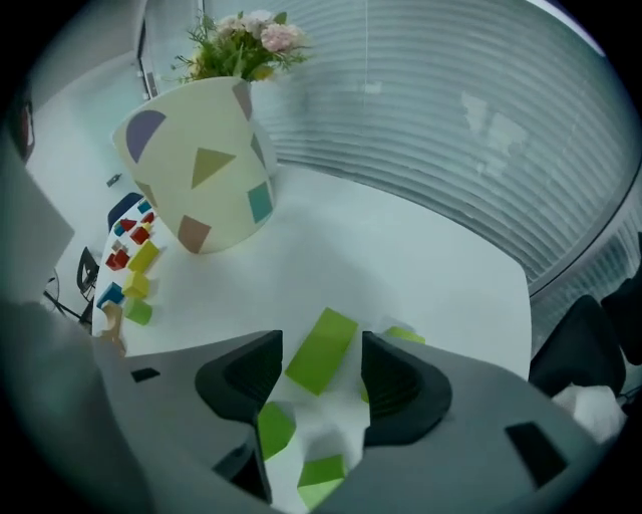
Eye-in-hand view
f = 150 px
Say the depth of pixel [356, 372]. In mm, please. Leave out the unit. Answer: 103
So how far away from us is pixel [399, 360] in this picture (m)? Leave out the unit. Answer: 0.063
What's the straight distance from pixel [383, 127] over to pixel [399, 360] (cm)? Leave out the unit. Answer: 35.1
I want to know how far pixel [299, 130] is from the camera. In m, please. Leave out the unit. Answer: 0.325
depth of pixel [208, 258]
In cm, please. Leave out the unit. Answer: 17.8
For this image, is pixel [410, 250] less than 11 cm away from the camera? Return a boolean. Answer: False
